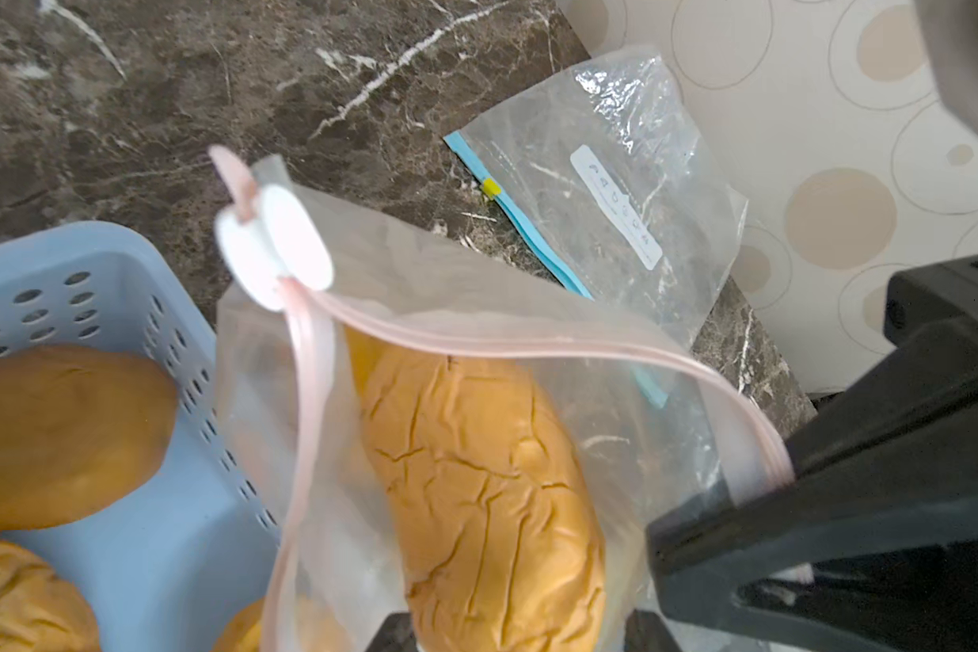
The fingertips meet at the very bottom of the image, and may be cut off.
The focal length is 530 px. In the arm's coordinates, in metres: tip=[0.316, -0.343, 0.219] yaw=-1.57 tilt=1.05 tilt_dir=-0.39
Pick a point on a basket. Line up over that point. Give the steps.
Basket: pixel (166, 559)
Spot straight below the gripper: (282, 629)
Offset right in the image ~ -0.052 m
Offset up in the image ~ 0.026 m
Image right, in the arm's axes = (cos(yaw), sin(yaw)) = (cos(-1.57), sin(-1.57)) = (0.001, -1.000)
Image up, in the arm's axes = (-sin(yaw), cos(yaw)) = (1.000, 0.001)
Move = offset right * image right + offset up * image up = -0.052 * (0.001, -1.000) + 0.026 * (1.000, 0.001) = (0.026, 0.052) m
Target = tip + move = (0.316, -0.343) + (0.026, 0.052) = (0.342, -0.291) m
Distance to move = sqrt(0.026**2 + 0.052**2) = 0.058 m
Already lined up (within 0.02 m)? 0.058 >= 0.02, so no
